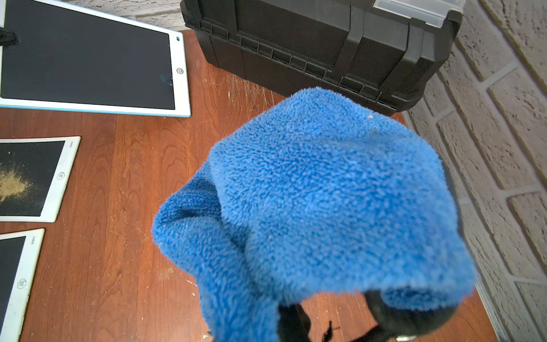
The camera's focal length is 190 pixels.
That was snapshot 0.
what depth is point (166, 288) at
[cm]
About 30 centimeters.
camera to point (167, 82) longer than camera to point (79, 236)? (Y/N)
Y.
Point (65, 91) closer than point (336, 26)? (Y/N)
N.
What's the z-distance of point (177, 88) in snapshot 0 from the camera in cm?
About 40 centimeters.
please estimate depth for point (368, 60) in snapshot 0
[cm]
About 25 centimeters.
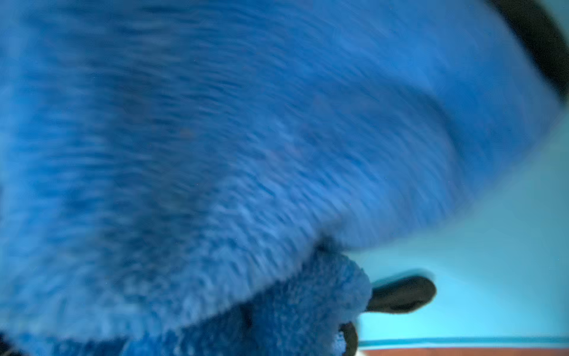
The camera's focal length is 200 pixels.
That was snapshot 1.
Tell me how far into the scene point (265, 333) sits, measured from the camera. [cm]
About 6 centimeters.
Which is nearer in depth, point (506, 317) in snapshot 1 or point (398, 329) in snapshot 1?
Point (506, 317) in snapshot 1.
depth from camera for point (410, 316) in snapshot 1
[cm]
About 14 centimeters.
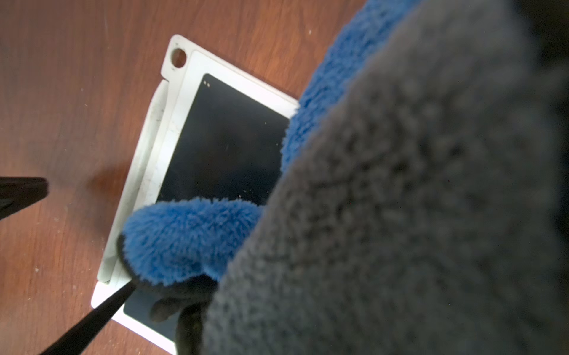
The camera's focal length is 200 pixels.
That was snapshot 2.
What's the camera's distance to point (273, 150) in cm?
About 10 centimeters.
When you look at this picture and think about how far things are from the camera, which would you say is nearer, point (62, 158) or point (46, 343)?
Point (62, 158).
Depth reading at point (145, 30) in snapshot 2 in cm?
About 10 centimeters.
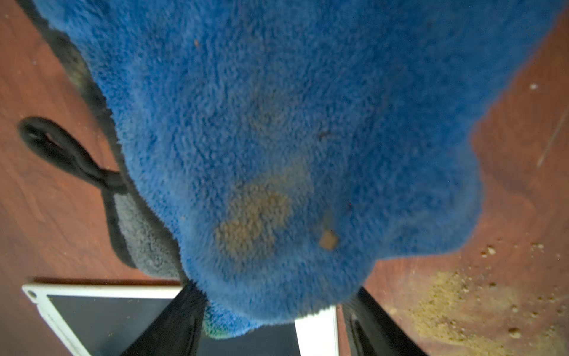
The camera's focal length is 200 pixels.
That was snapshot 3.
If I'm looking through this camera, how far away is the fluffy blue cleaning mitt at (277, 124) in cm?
About 7 centimeters.
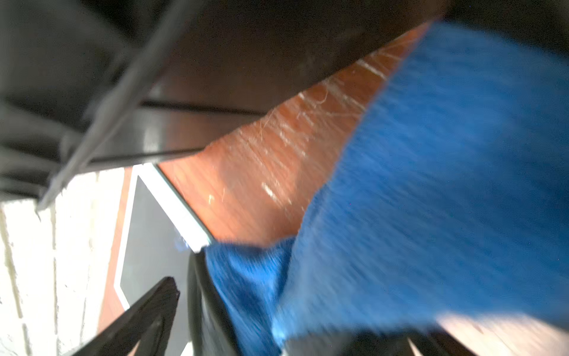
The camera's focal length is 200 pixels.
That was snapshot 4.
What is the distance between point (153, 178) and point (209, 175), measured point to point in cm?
About 10 centimeters.
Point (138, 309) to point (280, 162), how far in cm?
About 10 centimeters.
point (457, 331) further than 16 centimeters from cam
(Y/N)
N.
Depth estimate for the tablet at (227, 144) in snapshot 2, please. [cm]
About 10 centimeters.
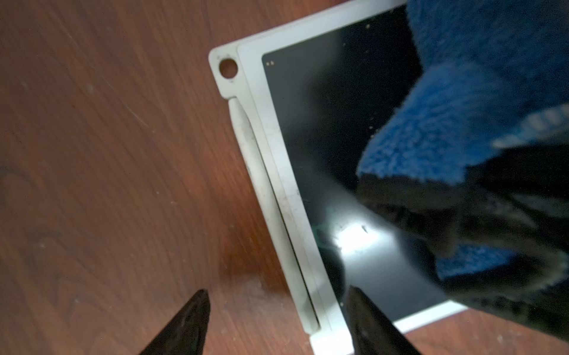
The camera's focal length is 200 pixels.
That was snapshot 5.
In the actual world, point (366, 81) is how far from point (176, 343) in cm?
About 12 centimeters.
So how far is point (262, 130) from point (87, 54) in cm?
About 9 centimeters.
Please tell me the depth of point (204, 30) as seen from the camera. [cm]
About 9 centimeters.
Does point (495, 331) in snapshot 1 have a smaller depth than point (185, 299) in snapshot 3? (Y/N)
N.
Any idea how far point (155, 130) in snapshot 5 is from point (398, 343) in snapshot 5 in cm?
About 13 centimeters.
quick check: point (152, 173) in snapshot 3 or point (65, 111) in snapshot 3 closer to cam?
Point (152, 173) in snapshot 3.
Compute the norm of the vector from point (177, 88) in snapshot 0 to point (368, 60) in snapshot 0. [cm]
About 35 centimeters.
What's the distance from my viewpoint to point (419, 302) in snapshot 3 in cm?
About 12 centimeters.
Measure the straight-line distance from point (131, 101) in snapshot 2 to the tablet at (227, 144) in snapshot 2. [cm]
About 6 centimeters.
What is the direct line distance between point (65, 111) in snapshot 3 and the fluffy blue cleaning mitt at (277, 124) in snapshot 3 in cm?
About 11 centimeters.
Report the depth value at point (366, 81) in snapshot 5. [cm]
About 9 centimeters.
